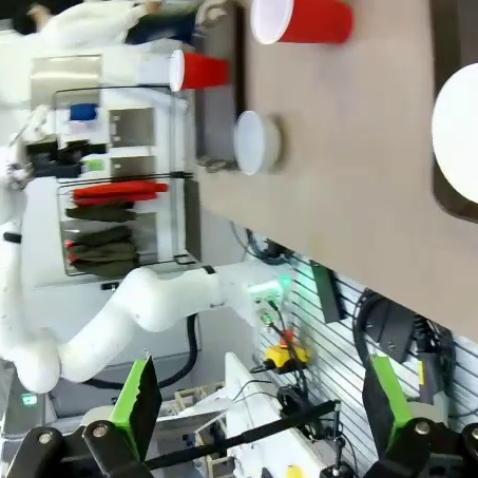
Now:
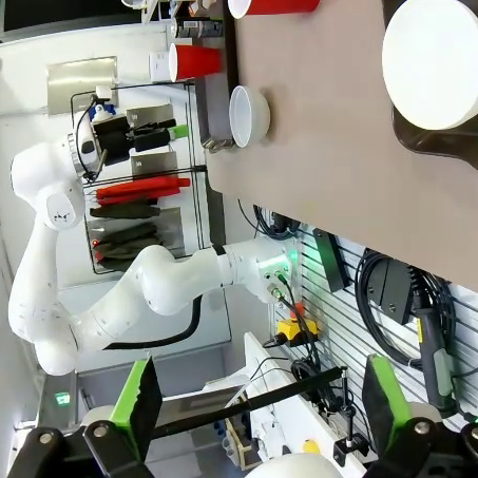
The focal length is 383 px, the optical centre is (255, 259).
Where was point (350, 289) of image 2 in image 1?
[346, 323]
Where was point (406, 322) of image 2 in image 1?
[404, 361]
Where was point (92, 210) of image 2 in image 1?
[67, 210]
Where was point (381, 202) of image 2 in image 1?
[403, 254]
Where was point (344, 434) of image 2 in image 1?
[331, 462]
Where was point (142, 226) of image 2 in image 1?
[117, 229]
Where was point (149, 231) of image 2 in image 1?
[123, 235]
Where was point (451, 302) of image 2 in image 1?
[452, 346]
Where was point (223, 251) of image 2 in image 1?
[212, 271]
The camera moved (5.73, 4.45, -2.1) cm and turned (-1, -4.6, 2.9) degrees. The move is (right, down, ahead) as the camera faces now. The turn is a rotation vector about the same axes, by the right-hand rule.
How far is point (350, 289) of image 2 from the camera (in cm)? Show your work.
Match in image 1: (346, 323)
Lens distortion: small
With the camera's turn undone = (346, 323) rotated by (1, 4.6, -2.9) degrees = (382, 312)
Disparity in x = 382 - 350 = 32 px
Pixels from centre = 382 - 255 = 127 px
Depth = (focal length * move right - pixels from centre * move ahead) / disparity = (383 * 5.73 - 127 * (-2.1)) / 32 = (2194.59 - (-266.7)) / 32 = 2461.29 / 32 = 76.9 cm
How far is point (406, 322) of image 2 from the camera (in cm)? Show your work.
Match in image 1: (404, 361)
Lens distortion: too large to triangulate
Estimated depth ≈ 62.8 cm
